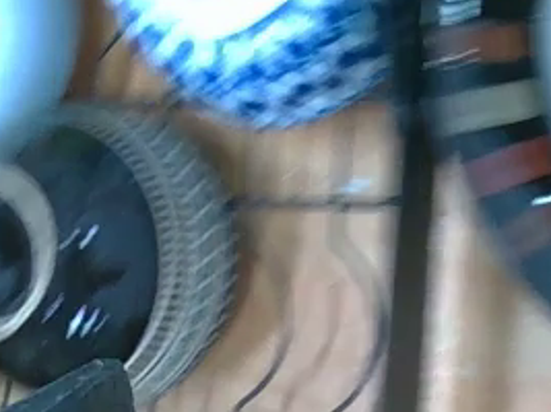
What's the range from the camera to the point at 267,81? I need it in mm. 287 mm
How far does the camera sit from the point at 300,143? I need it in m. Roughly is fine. 0.34 m
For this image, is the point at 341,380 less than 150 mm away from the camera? Nope
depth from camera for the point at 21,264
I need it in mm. 287 mm
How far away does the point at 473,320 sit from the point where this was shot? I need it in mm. 304 mm
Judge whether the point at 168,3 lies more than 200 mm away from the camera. Yep
